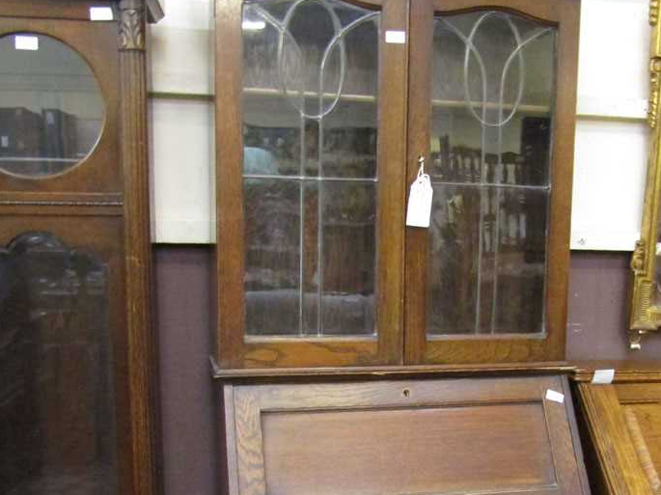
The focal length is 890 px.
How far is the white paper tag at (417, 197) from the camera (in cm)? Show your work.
Edges: (423, 157), (415, 228)
Actual size ~ 16.2 cm
Size in pixels = sqrt((423 - 415)**2 + (228 - 157)**2) = 71 px
Distance from the camera = focal length * actual size / size in pixels = 890 * 16.2 / 71 = 203.1 cm
